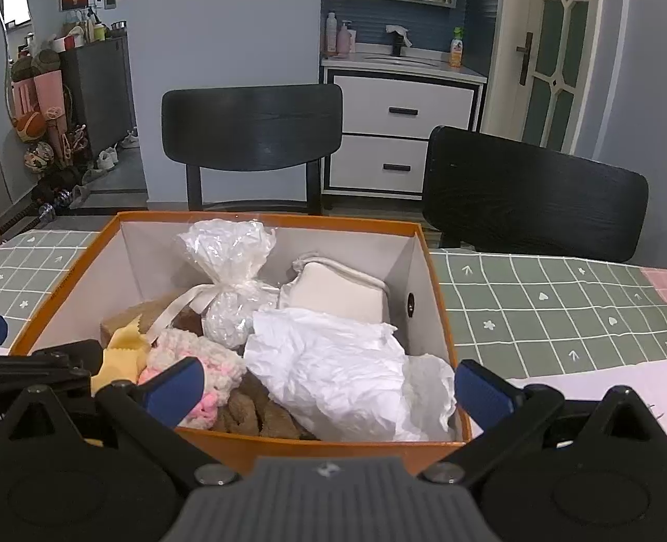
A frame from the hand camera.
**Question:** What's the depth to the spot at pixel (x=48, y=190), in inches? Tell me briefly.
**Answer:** The estimated depth of the spot at pixel (x=48, y=190) from the camera is 79.0 in.

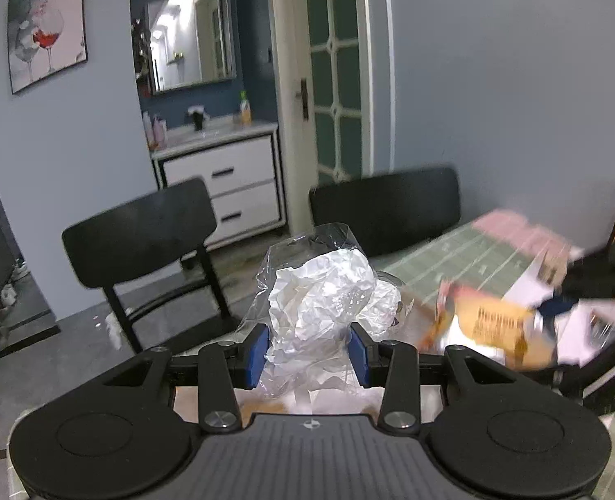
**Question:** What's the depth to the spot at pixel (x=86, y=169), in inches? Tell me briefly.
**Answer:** The estimated depth of the spot at pixel (x=86, y=169) from the camera is 48.3 in.

